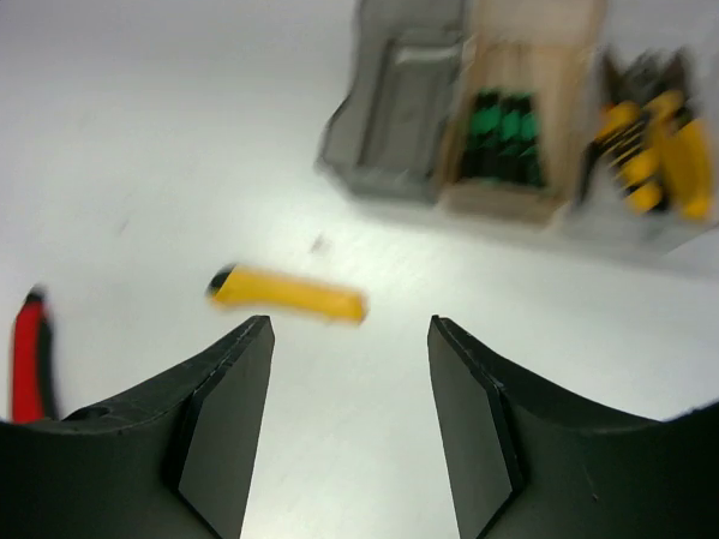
Of the yellow utility knife located at (286, 294) and pixel (511, 515), the more remote from the camera is the yellow utility knife located at (286, 294).
Of the orange-tinted bin located at (537, 23) and pixel (707, 215), the more remote from the camera is the orange-tinted bin located at (537, 23).
Of pixel (580, 36) and pixel (685, 191), the more remote from the camera is pixel (580, 36).
Of pixel (468, 460) and pixel (334, 133), the more remote from the camera is pixel (334, 133).
